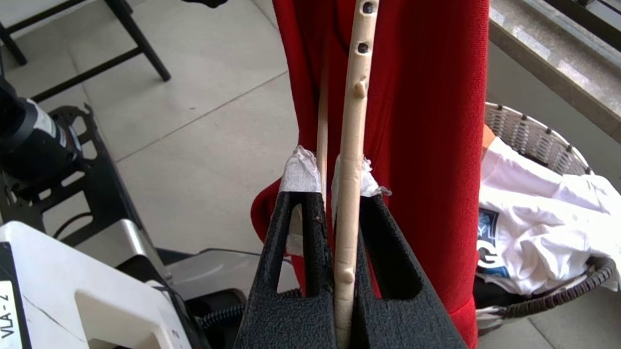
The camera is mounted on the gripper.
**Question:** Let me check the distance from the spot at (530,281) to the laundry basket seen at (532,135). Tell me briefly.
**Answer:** distance from the spot at (530,281) to the laundry basket seen at (532,135) is roughly 24.4 cm

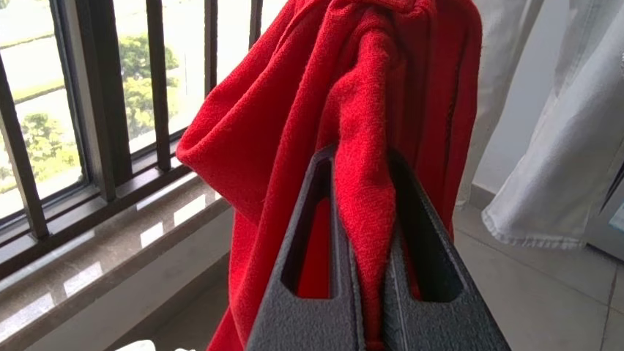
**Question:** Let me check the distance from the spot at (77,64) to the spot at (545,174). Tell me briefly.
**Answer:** distance from the spot at (77,64) to the spot at (545,174) is roughly 72.0 cm

